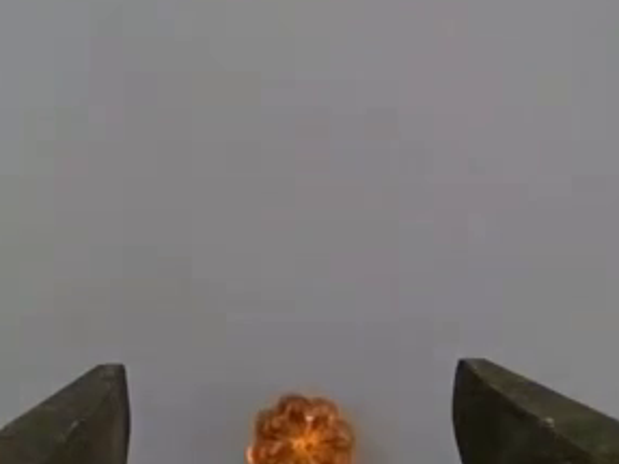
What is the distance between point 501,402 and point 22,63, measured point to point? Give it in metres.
Close to 0.147 m.
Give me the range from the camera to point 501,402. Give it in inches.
Somewhere near 3.6 in.
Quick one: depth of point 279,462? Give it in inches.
Its depth is about 6.0 in.
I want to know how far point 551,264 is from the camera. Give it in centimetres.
Point 551,264 sits about 17.7 cm away.
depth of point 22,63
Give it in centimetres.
About 17.8 cm.
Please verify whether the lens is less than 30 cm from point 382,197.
Yep
